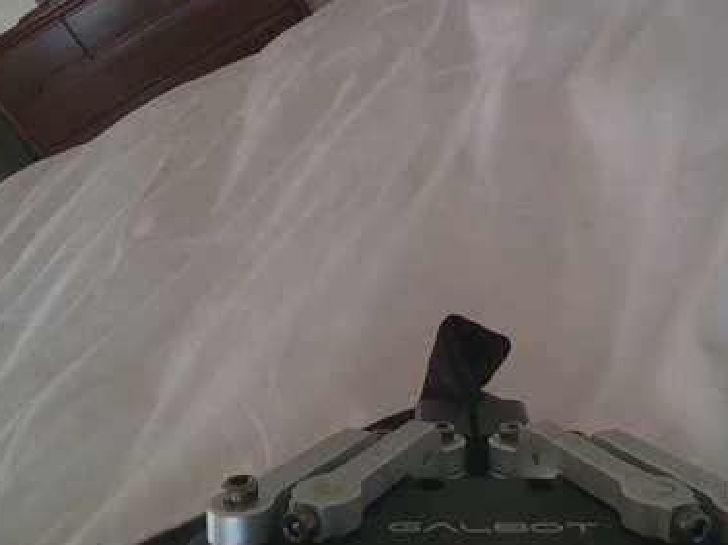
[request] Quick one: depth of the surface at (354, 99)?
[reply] 0.722 m.
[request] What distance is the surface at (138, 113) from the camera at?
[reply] 1.254 m.
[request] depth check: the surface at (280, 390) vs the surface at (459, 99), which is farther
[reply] The surface at (459, 99).
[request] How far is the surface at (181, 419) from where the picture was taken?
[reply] 0.409 m.
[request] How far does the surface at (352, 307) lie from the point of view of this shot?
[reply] 0.404 m.
